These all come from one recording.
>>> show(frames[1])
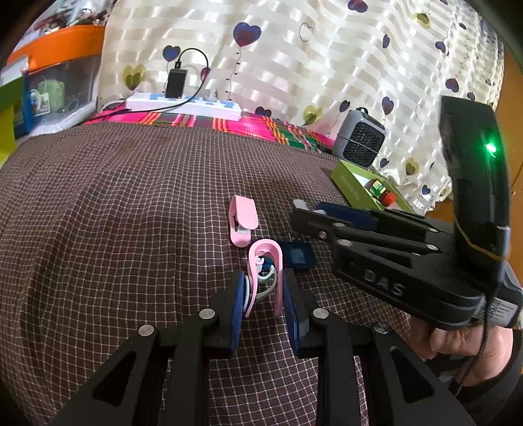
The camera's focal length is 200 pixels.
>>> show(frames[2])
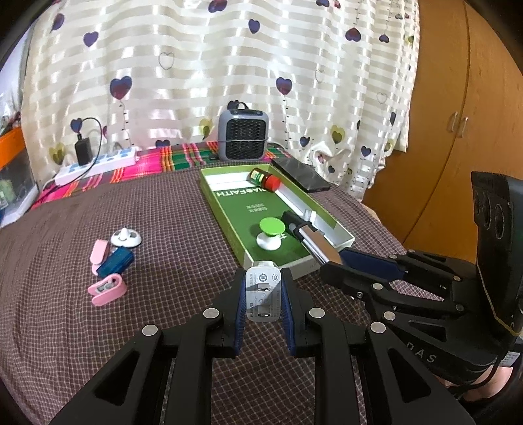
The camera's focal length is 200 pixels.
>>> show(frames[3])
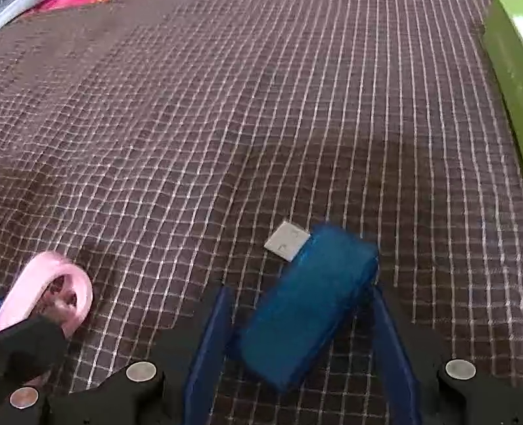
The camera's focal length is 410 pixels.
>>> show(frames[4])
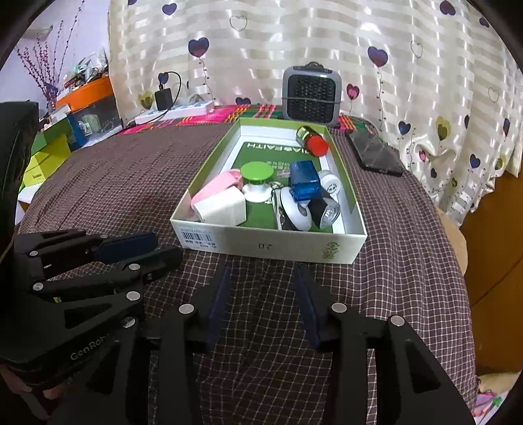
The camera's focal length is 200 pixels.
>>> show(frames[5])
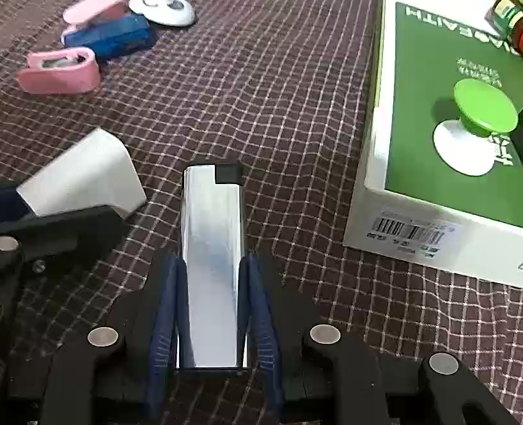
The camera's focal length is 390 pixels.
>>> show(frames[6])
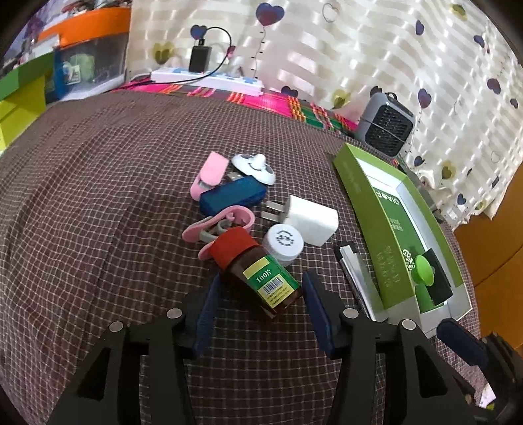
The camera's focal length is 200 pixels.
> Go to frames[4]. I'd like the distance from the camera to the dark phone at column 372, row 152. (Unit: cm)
Approx. 28.3cm
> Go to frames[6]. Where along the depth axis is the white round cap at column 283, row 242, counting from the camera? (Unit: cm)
Approx. 13.2cm
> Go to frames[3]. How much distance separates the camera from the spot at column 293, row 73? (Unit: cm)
Approx. 20.0cm
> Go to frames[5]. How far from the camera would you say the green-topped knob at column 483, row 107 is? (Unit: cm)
Approx. 14.4cm
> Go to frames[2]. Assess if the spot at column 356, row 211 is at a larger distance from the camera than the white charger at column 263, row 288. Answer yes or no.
Yes
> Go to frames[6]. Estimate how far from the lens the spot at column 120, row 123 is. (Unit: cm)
Approx. 19.8cm
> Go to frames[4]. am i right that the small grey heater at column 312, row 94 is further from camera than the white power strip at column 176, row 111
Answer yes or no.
No
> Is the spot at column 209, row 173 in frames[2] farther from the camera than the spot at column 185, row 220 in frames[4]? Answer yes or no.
Yes
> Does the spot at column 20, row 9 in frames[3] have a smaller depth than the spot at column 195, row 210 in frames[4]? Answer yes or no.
No
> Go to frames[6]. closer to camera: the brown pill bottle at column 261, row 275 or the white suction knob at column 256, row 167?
The brown pill bottle
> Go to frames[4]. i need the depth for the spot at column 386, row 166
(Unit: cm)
Approx. 25.3cm
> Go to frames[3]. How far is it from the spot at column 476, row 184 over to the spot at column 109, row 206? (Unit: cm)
Approx. 14.9cm
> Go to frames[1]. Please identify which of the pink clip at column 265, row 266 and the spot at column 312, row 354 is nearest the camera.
The spot at column 312, row 354
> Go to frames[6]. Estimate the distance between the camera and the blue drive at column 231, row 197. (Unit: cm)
Approx. 14.9cm
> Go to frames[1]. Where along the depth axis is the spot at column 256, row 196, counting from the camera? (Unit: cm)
Approx. 21.8cm
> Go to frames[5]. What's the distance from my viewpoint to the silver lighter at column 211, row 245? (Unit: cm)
Approx. 11.7cm
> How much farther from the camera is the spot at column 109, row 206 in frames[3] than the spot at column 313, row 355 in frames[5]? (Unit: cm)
8.7cm
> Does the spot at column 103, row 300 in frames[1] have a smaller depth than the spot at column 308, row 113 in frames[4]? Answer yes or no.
Yes
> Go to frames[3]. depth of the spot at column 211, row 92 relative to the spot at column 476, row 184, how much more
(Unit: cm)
Approx. 5.8cm
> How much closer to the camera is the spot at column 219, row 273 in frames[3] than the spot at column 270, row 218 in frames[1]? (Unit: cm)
6.2cm
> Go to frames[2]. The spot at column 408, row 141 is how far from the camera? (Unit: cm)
Approx. 69.3cm
